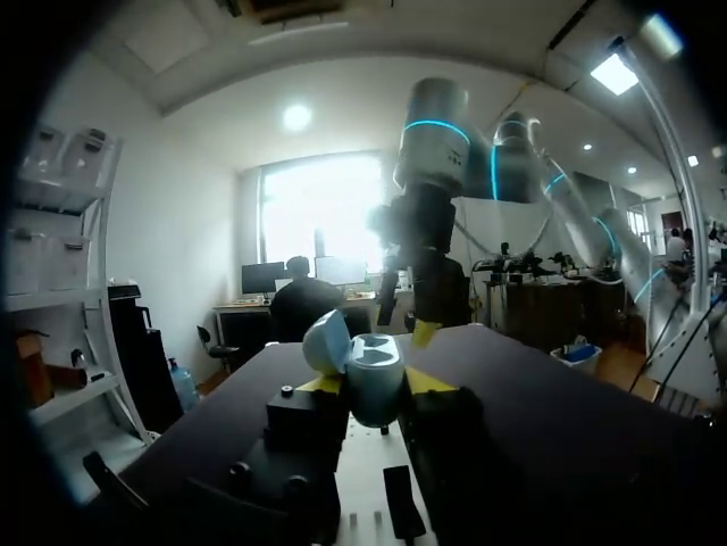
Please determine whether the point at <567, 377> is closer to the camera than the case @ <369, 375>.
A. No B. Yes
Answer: A. No
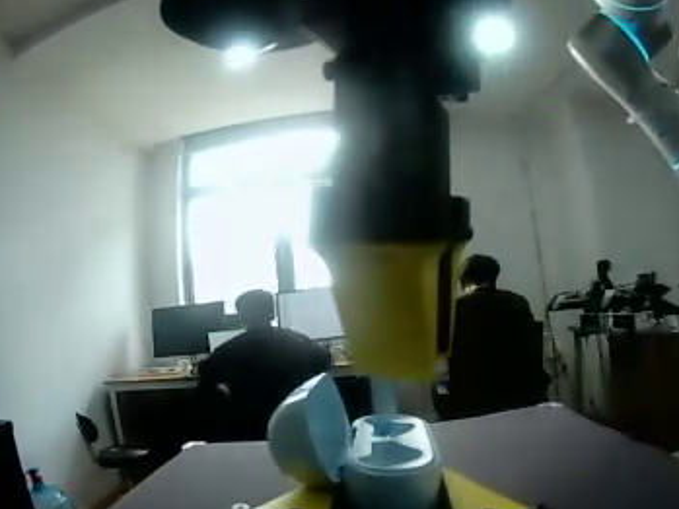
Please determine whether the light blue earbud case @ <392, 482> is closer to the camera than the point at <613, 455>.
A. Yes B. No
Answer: A. Yes
